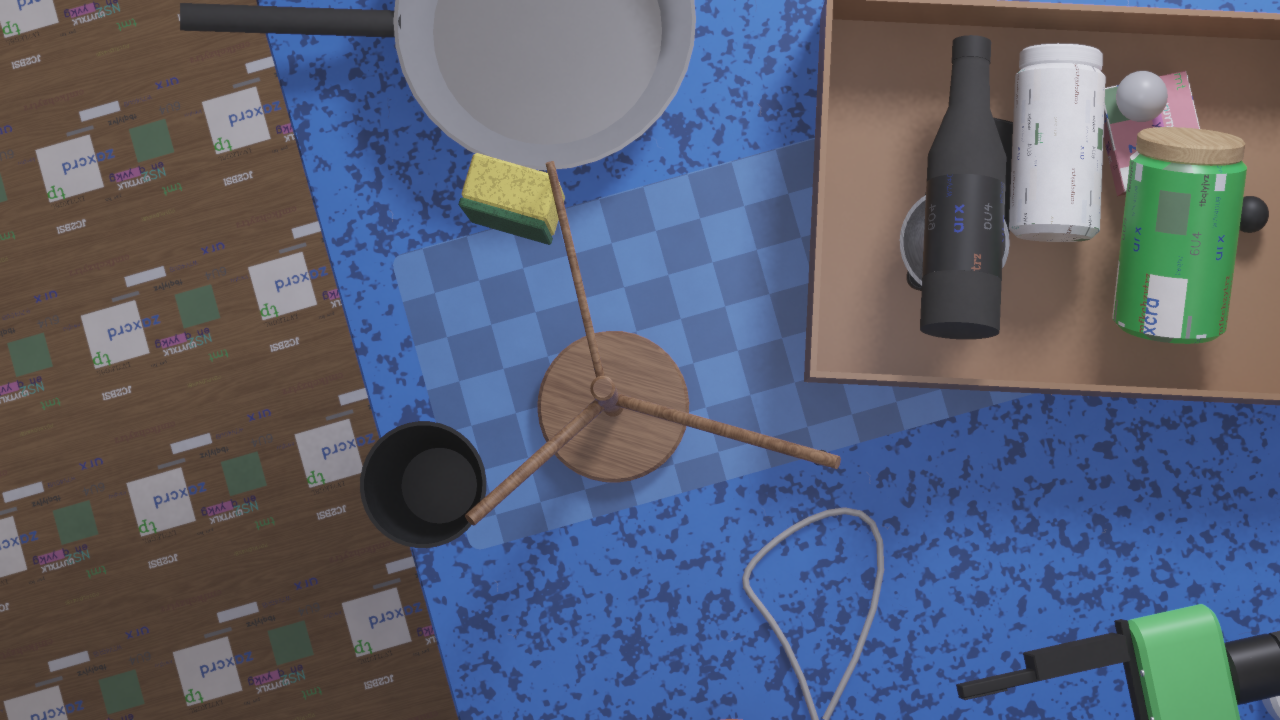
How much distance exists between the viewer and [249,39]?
266.0cm

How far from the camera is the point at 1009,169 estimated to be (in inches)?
68.66

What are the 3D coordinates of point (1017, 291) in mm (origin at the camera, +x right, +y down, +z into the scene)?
(303, -55, 1746)

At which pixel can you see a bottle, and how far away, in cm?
(965, 206), 163.7 cm

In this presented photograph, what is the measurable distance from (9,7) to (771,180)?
4.257 ft

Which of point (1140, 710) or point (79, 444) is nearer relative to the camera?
point (1140, 710)

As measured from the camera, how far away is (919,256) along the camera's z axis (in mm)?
1733

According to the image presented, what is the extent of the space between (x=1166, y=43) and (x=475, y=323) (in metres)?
0.603

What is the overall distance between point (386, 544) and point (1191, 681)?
1281 millimetres

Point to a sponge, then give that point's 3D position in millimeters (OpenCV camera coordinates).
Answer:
(509, 199), at (-86, -106, 1434)

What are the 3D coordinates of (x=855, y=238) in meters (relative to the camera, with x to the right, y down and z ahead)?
(0.174, -0.098, 1.750)

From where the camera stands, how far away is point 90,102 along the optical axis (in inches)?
104.64

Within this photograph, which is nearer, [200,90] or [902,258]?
[902,258]

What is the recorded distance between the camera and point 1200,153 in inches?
63.89

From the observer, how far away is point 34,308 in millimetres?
2643

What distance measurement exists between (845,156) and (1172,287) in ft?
0.926

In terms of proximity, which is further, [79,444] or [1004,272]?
[79,444]

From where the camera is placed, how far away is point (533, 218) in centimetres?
143.4

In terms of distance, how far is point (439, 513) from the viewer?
64.45 inches
